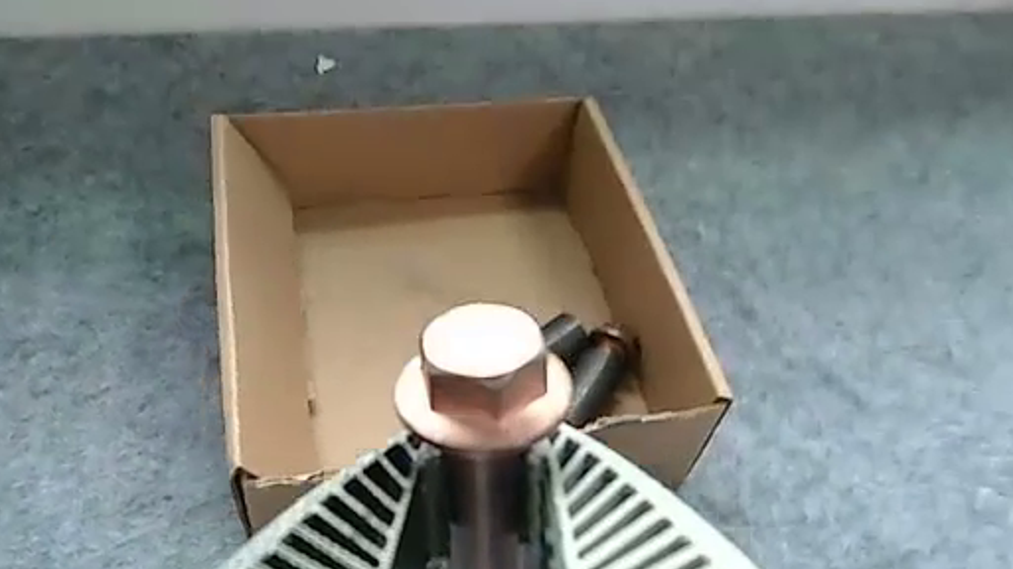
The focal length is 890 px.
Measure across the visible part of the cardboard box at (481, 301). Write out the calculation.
True size ~ 15.2 cm
Endpoints: (220, 325), (680, 283)
Apparent size = sqrt((680 - 220)**2 + (325 - 283)**2) = 462 px
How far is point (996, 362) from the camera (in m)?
0.373
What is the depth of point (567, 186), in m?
0.393
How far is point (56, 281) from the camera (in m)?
0.340
